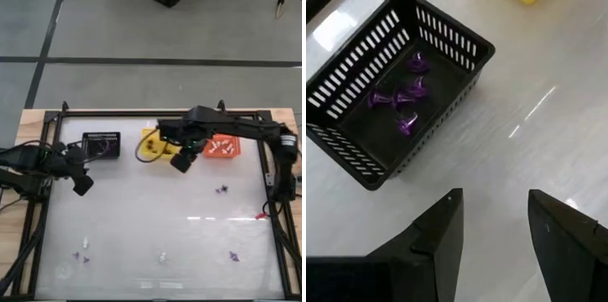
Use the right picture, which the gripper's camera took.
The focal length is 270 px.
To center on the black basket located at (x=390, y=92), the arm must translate left.
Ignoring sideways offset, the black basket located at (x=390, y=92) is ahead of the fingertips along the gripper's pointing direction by 18.6 centimeters.
